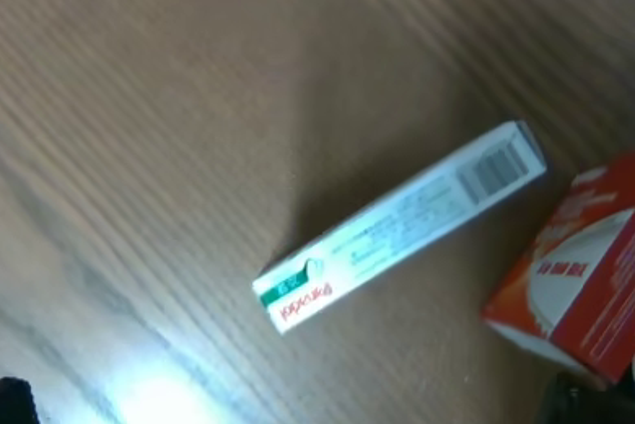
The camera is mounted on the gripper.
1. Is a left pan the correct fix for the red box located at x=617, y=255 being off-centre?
no
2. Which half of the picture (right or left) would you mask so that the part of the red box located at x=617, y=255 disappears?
right
